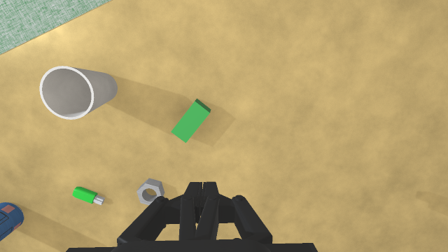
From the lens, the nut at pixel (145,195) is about 42 cm away.
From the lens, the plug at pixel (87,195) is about 42 cm away.
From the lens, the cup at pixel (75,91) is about 35 cm away.
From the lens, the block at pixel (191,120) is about 37 cm away.
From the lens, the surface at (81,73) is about 29 cm away.
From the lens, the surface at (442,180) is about 43 cm away.
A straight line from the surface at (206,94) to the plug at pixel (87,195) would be 27 cm long.
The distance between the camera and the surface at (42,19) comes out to 120 cm.
